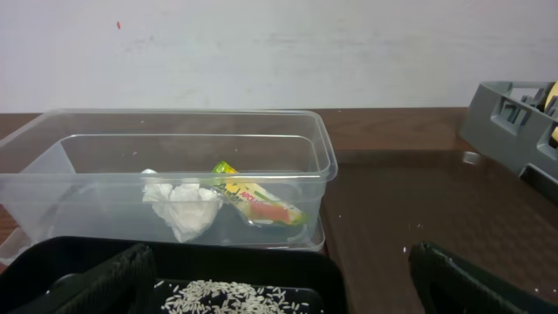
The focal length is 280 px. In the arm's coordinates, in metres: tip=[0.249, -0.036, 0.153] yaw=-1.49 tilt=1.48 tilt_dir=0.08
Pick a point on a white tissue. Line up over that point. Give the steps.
White tissue: pixel (187, 205)
Going straight down, the gripper lands: below the picture
Offset right in the picture ≈ -0.081 m
Offset up in the picture ≈ 0.133 m
Picture right, in the arm's axes = (cos(yaw), sin(yaw)) = (cos(-1.49), sin(-1.49)) = (0.081, -0.997)
Picture up, in the arm's axes = (-sin(yaw), cos(yaw)) = (0.997, 0.081)
Move = offset right · picture right + offset up · picture up = -0.081 · (0.081, -0.997) + 0.133 · (0.997, 0.081) = (0.126, 0.092) m
New position = tip + move = (0.249, -0.036) + (0.126, 0.092) = (0.375, 0.056) m
Length of the move = √(0.126² + 0.092²) = 0.156 m
Lined up already (within 0.02 m)? 0.156 ≥ 0.02, so no
